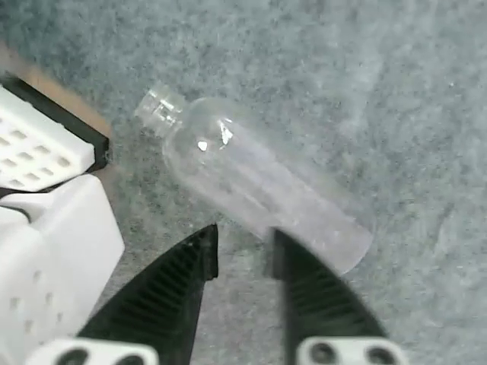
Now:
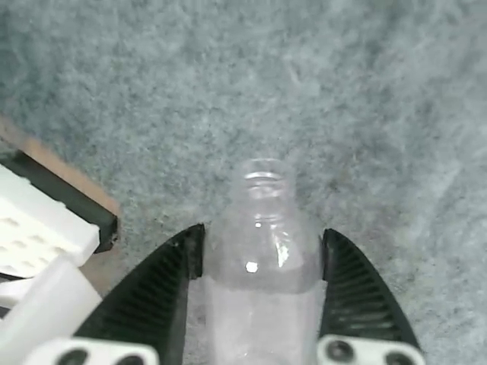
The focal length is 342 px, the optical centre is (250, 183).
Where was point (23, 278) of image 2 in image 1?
[30, 192]
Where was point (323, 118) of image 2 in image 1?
[274, 29]
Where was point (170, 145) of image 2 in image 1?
[152, 63]
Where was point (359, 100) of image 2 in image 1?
[302, 12]
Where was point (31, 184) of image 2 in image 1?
[33, 107]
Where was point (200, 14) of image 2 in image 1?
out of view
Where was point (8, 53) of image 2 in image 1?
out of view
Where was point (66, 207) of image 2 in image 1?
[65, 128]
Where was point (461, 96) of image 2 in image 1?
[379, 3]
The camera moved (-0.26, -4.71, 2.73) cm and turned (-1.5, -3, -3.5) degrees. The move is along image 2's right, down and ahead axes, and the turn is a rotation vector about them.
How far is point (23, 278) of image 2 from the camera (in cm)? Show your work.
Same point in image 1: (30, 192)
Lens distortion: small
Without the rotation = (30, 192) rotated by (1.5, 3, 3.5) degrees = (55, 170)
Disparity in y = 170 - 278 = -108 px
Pixels from centre = 170 - 183 = -13 px
Depth = (focal length × move down - pixels from centre × move ahead) / disparity = (342 × (-4.71) - (-13) × 2.73) / (-108) = (-1610.82 - (-35.49)) / (-108) = -1575.33 / (-108) = 14.6 cm
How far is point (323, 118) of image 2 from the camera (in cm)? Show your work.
Same point in image 1: (274, 29)
Lens distortion: small
Without the rotation = (274, 29) rotated by (1.5, 3, 3.5) degrees = (302, 20)
Disparity in y = 20 - 118 = -98 px
Pixels from centre = 20 - 183 = -163 px
Depth = (focal length × move down - pixels from centre × move ahead) / disparity = (342 × (-4.71) - (-163) × 2.73) / (-98) = (-1610.82 - (-444.99)) / (-98) = -1165.83 / (-98) = 11.9 cm
